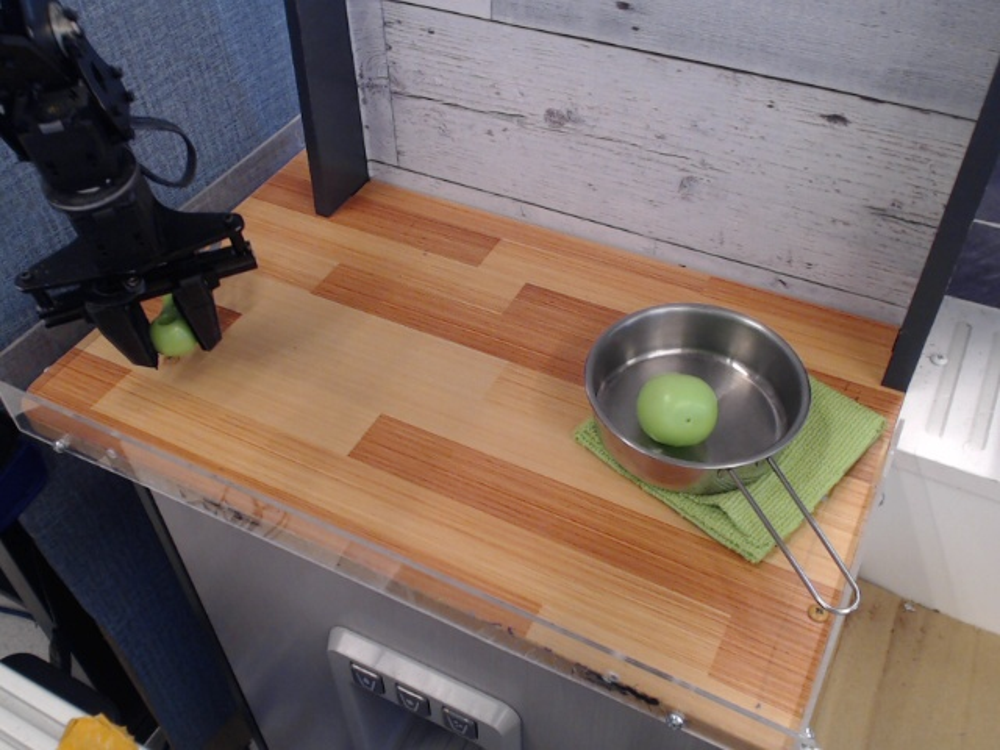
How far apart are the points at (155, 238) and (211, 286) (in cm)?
3.9
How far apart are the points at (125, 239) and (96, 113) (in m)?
0.058
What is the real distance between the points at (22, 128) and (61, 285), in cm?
8.3
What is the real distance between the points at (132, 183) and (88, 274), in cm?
5.6
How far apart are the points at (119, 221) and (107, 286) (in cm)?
5.0
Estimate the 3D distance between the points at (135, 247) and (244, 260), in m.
0.052
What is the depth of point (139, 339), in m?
0.458
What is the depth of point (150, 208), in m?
0.435
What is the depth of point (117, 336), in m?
0.450
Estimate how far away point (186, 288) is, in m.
0.441
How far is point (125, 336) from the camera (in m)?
0.452
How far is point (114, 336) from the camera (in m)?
0.449
